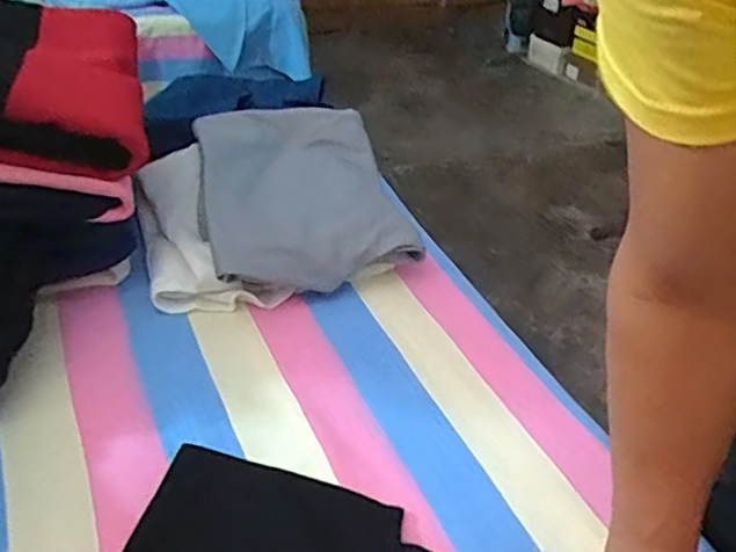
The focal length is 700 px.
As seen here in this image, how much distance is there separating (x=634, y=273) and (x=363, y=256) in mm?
358

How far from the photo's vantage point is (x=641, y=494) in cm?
39.8

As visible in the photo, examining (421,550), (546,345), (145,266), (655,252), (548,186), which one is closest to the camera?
(655,252)

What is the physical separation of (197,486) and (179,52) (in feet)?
4.086

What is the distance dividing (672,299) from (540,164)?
5.843 ft

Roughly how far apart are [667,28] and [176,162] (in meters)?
0.595

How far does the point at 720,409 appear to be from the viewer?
0.376 metres

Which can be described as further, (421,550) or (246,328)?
(246,328)

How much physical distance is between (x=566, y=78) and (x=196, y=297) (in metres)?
2.129

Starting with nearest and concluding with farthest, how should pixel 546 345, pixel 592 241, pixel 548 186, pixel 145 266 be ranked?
pixel 145 266, pixel 546 345, pixel 592 241, pixel 548 186

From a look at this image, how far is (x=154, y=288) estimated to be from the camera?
63.6 cm

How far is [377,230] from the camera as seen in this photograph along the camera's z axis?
2.323ft

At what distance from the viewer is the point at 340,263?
679 millimetres

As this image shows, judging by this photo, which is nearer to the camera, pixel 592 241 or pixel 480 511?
pixel 480 511

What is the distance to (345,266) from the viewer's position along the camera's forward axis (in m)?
0.680

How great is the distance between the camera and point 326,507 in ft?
1.621

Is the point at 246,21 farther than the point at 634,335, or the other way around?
the point at 246,21

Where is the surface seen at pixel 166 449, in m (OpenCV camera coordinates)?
(-0.155, 0.133, 0.538)

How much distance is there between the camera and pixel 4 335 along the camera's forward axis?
540 mm

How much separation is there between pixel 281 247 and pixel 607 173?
153.2 centimetres

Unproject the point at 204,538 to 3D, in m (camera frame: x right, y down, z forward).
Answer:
(-0.110, 0.176, 0.470)

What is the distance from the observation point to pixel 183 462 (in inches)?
19.96

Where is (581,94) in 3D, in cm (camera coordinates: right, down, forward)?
(72.1, -61.3, 236.4)
